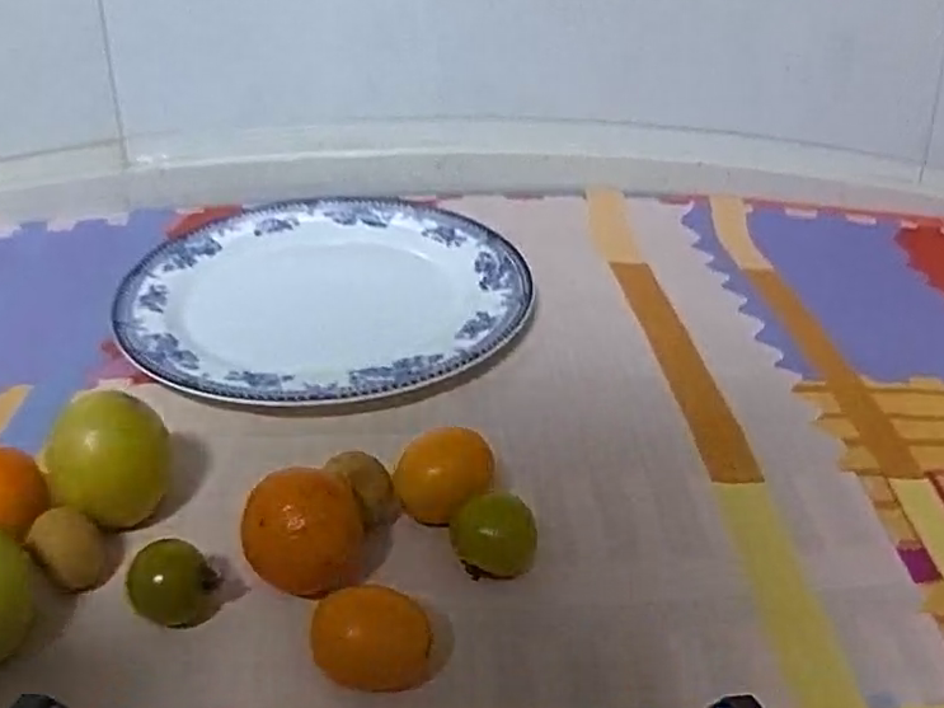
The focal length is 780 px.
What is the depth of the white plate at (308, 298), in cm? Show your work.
Real size ≈ 21.8 cm
Opposite edges: (113, 310), (533, 293)
Size in the image = √((533 − 113)² + (310 − 293)²) = 420 px
Depth = focal length × real size / size in the image = 780 × 21.8 / 420 = 40.5 cm
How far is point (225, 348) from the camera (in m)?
0.375
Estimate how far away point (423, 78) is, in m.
0.455
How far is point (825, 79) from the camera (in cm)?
43.0
